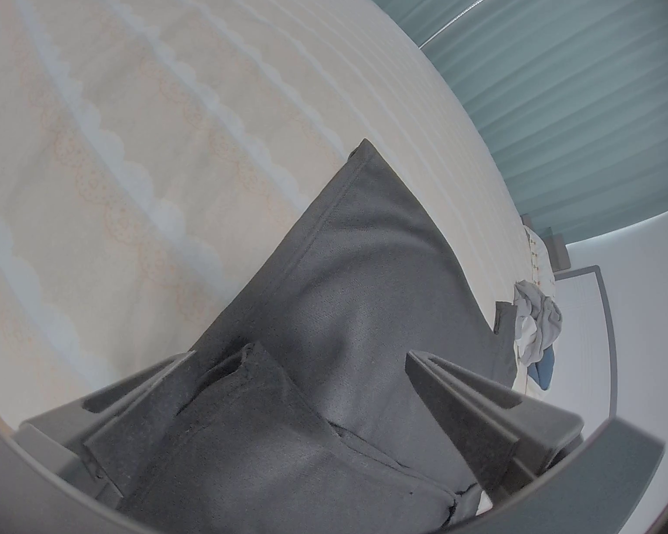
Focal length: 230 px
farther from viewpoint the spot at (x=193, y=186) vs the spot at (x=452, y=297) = spot at (x=452, y=297)
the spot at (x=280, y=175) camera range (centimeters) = 14
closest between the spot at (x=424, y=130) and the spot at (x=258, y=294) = spot at (x=258, y=294)
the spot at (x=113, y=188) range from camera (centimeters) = 8
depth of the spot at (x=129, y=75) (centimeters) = 8
